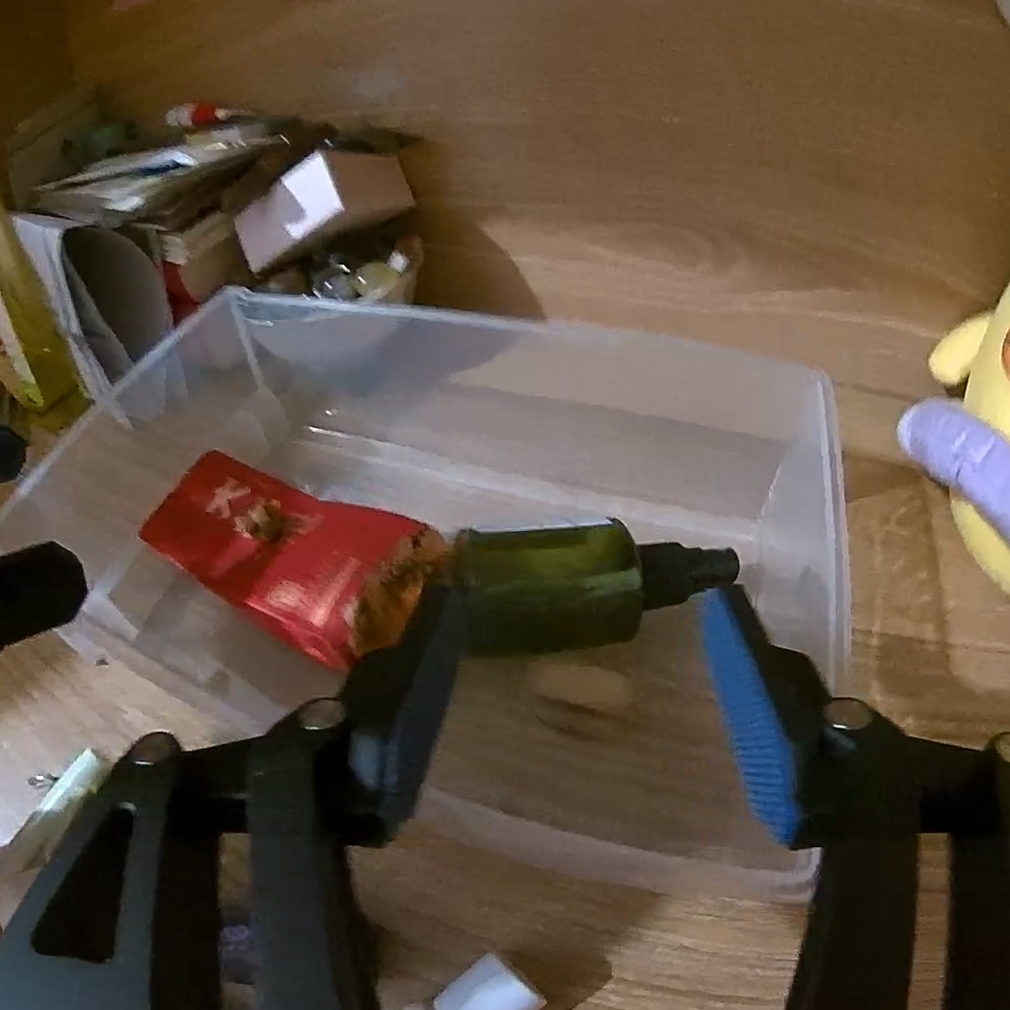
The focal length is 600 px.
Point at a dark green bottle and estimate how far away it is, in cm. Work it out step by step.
Location: (552, 596)
Endpoints: (593, 522), (602, 643)
Apparent size = sqrt((602 - 593)**2 + (643 - 522)**2) = 121 px
Actual size ~ 3.7 cm
Distance = focal length * actual size / apparent size = 600 * 3.7 / 121 = 18.3 cm
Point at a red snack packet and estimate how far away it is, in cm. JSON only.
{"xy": [273, 557], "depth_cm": 19.1}
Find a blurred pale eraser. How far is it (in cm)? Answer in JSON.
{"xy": [581, 692], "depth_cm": 18.6}
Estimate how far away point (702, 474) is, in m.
0.233
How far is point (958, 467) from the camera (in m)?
0.172
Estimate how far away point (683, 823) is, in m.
0.152
